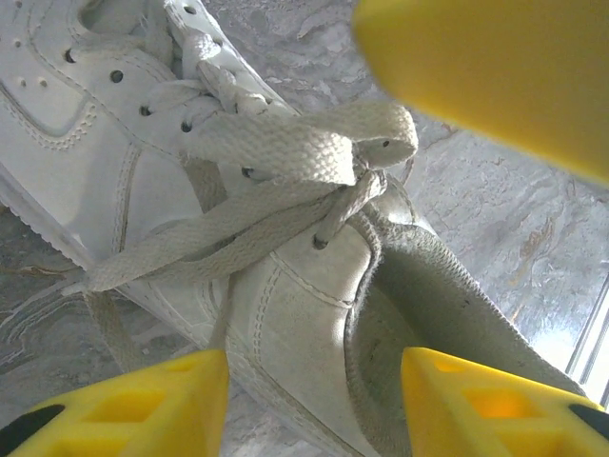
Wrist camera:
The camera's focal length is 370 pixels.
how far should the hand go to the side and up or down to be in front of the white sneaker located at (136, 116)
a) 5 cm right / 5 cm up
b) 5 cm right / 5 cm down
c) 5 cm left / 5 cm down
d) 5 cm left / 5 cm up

d)

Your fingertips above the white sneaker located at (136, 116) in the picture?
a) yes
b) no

b)

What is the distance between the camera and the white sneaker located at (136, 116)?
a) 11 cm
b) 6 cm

a)

